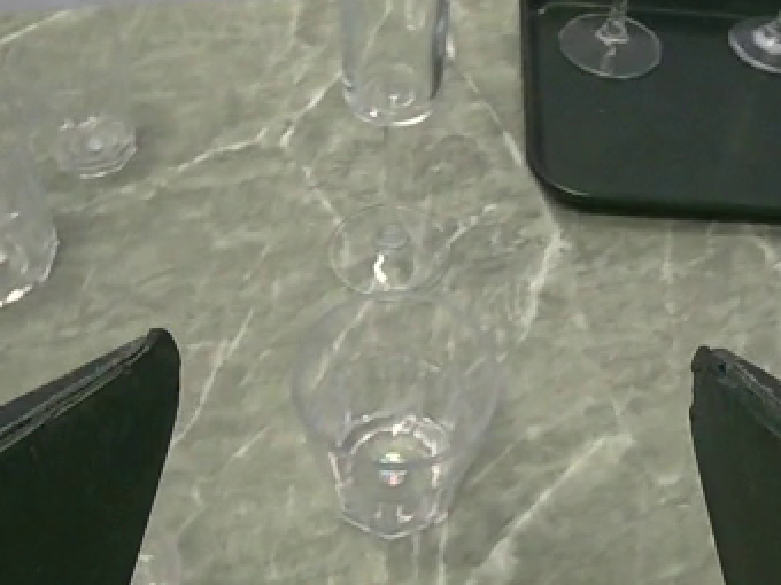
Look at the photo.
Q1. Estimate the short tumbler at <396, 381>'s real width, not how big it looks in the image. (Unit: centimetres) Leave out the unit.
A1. 10.1

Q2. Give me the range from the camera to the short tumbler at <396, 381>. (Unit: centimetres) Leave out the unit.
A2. 46.0

